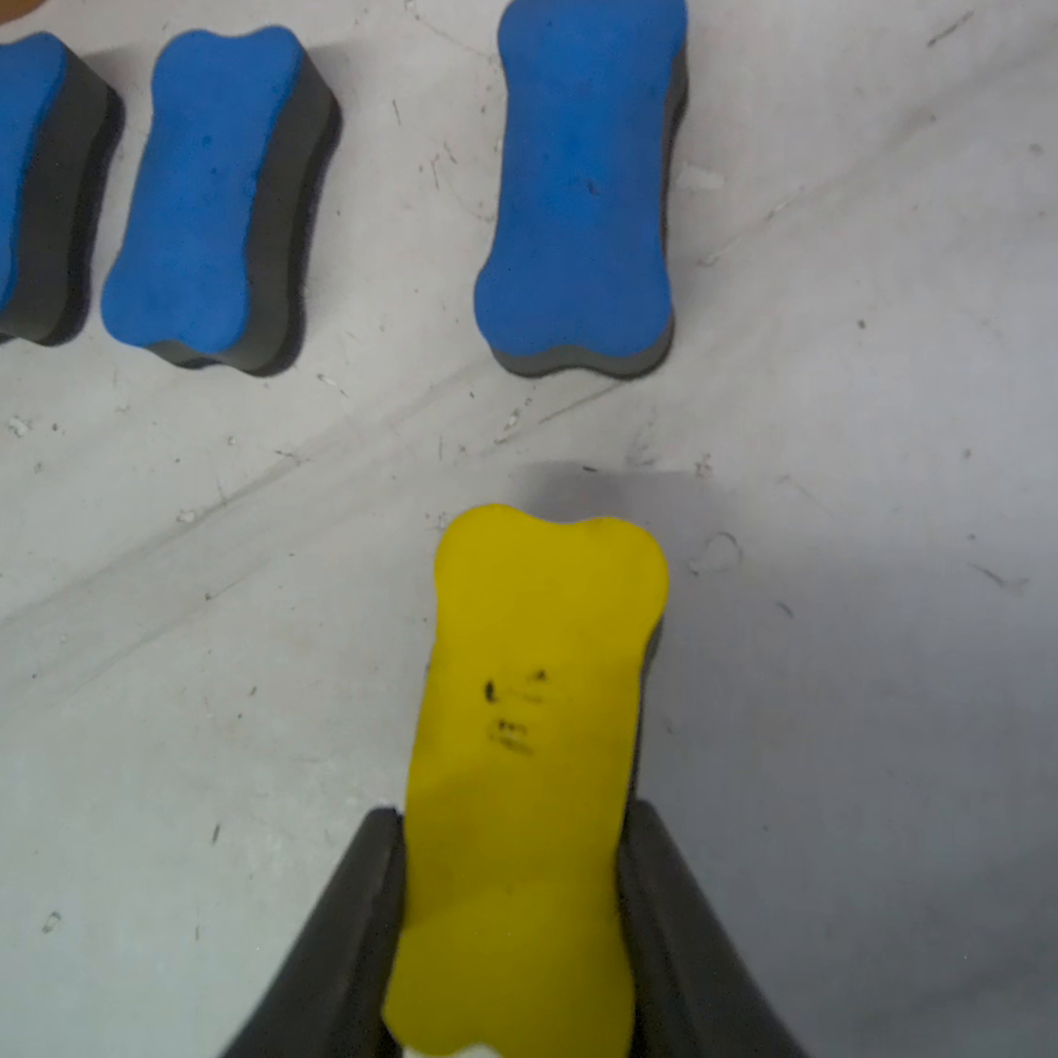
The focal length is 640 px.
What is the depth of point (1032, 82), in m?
0.122
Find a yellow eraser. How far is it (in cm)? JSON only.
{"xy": [510, 960], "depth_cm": 7.9}
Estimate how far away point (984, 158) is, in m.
0.122
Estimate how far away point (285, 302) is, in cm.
14.3
